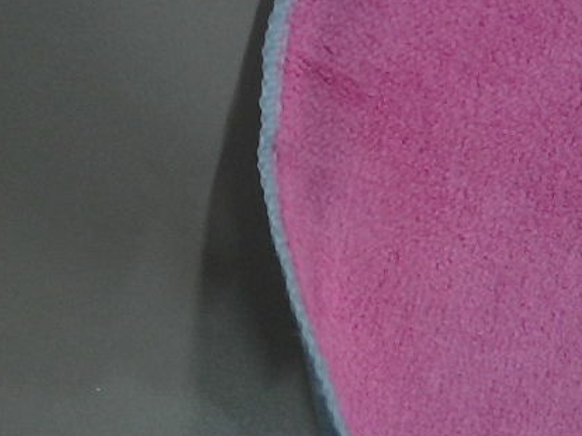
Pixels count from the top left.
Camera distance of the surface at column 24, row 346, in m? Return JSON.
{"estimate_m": 0.173}
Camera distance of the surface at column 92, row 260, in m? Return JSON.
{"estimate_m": 0.173}
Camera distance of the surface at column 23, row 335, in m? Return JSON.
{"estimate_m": 0.172}
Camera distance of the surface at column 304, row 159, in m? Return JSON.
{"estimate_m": 0.178}
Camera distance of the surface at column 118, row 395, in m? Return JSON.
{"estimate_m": 0.181}
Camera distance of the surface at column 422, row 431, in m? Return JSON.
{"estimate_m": 0.198}
